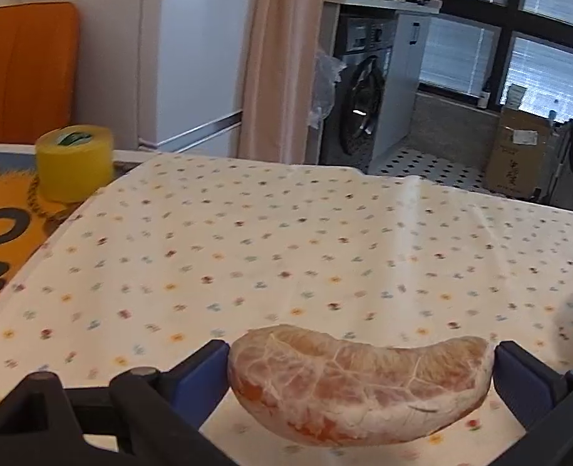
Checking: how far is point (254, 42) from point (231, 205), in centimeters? I'd say 81.4 centimeters.
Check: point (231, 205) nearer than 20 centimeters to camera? no
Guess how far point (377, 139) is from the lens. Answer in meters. I'd say 2.283 meters.
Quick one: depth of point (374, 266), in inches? Looks like 13.5 inches.
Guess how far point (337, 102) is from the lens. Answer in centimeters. The camera is 164.3 centimeters from point (337, 102).
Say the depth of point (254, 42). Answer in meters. The depth is 1.097 meters.
